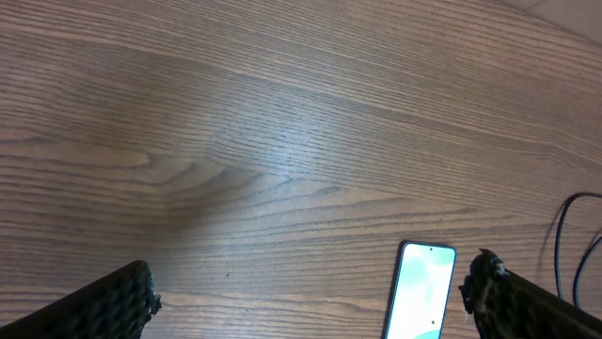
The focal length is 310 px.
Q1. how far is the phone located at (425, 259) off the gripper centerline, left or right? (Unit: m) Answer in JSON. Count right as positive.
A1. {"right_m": 0.144}

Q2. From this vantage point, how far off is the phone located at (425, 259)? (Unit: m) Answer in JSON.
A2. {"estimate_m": 0.353}

